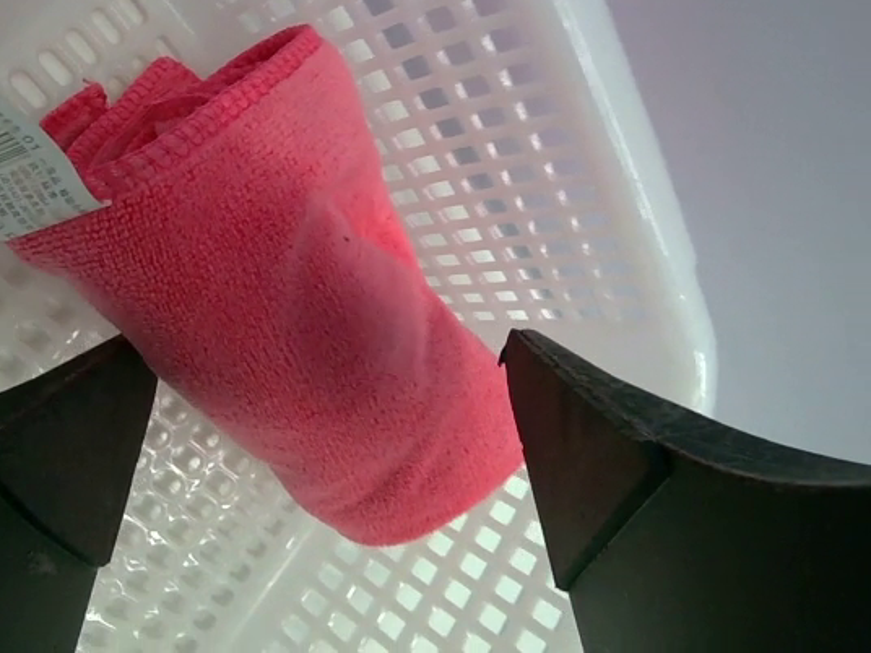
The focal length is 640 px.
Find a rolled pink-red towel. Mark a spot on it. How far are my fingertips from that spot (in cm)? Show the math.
Where the fingertips would meet: at (330, 341), depth ≈ 14.9 cm
Rolled pink-red towel: at (286, 296), depth ≈ 12.4 cm
Forward = object depth − fingertip depth = 12.4 − 14.9 = -2.5 cm
Right of the fingertips ≈ -0.8 cm
Down from the fingertips ≈ -1.2 cm
Straight-line distance = √(forward² + right² + down²) = √((-2.5)² + (-0.8)² + (-1.2)²) = 2.9 cm
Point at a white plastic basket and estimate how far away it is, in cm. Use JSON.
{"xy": [546, 166], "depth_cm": 18.5}
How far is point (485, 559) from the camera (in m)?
0.22
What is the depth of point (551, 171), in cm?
18.6
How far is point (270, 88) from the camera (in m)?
0.12
